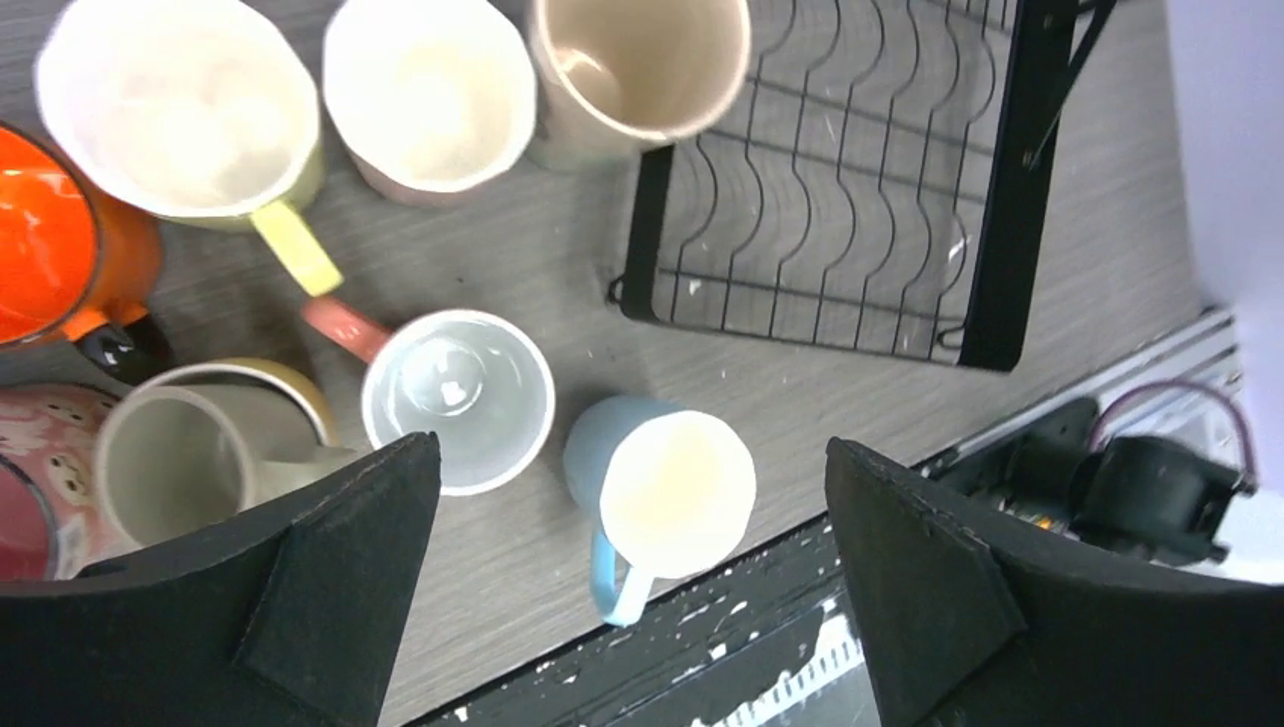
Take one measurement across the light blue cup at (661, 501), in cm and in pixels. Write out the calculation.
Real size ≈ 8.6 cm
Endpoints: (589, 517), (755, 482)
Size in pixels = √((755 − 589)² + (517 − 482)²) = 170 px
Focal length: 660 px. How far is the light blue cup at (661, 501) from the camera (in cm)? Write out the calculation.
Distance = focal length × real size ÷ size in pixels = 660 × 8.6 ÷ 170 = 33.4 cm
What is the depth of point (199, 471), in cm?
26.8
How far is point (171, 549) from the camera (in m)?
0.081
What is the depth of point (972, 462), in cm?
53.0
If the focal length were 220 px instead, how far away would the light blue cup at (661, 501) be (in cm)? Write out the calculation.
Distance = focal length × real size ÷ size in pixels = 220 × 8.6 ÷ 170 = 11.1 cm
